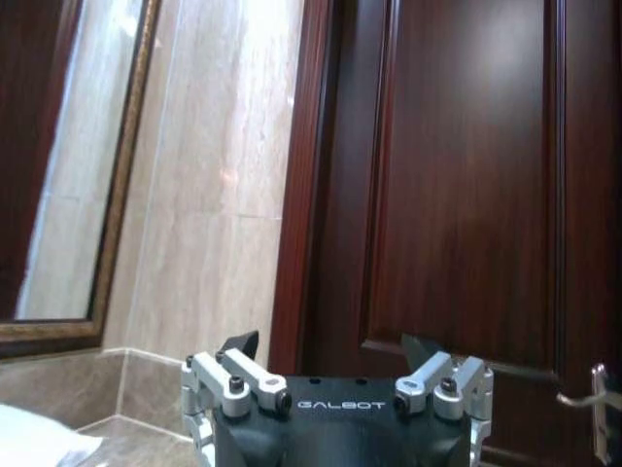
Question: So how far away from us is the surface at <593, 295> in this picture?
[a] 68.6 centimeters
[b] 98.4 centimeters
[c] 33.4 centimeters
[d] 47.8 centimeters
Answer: [a] 68.6 centimeters

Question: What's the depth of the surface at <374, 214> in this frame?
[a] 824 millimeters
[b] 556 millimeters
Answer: [a] 824 millimeters

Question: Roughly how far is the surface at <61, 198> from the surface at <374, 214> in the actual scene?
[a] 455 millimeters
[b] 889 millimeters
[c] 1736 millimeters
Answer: [b] 889 millimeters

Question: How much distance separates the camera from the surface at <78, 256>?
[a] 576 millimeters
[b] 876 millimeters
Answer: [b] 876 millimeters

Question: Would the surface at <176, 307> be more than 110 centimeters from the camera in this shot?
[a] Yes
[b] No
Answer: [b] No

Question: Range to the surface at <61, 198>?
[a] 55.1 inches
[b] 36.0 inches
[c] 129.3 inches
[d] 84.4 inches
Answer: [b] 36.0 inches

